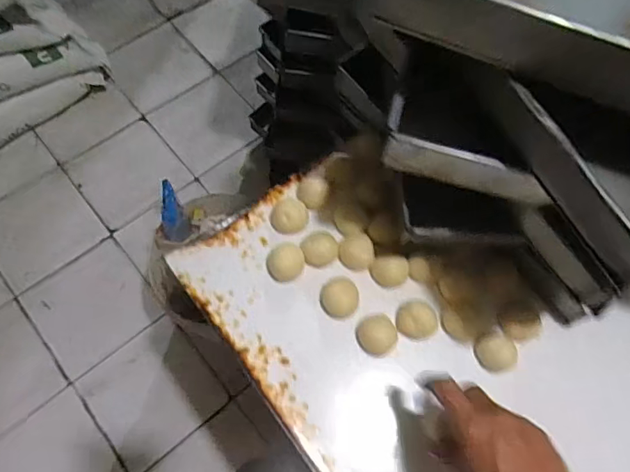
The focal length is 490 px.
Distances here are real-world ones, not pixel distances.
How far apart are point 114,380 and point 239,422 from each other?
1.150ft

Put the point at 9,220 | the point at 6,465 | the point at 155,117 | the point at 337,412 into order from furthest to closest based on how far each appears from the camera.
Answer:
the point at 155,117, the point at 9,220, the point at 6,465, the point at 337,412

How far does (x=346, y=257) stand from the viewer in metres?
0.612

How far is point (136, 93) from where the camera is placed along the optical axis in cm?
156.9

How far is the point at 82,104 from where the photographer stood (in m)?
1.515

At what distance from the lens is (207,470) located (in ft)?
3.964

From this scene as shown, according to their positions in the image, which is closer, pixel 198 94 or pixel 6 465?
pixel 6 465

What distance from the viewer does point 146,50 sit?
61.79 inches

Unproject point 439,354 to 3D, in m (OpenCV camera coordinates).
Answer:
(0.149, 0.142, 0.585)

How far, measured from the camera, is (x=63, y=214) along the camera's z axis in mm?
1418

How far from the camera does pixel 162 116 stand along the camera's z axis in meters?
1.569

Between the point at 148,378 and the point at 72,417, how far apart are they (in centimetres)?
24.3

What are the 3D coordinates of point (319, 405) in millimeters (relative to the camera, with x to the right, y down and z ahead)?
(6, 195, 559)

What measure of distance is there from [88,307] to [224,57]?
95.6cm

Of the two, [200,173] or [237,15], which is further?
[237,15]

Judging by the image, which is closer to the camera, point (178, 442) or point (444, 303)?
point (444, 303)

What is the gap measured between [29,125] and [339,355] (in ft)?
4.412

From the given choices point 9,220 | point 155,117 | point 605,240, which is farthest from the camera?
point 155,117

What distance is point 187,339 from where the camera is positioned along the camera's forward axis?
1.312 m

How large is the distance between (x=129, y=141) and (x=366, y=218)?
1.125 m

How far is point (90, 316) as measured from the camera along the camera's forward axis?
1345 mm

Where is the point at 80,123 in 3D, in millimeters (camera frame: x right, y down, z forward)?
(-723, -346, 1503)

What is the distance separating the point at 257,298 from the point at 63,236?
3.418 feet
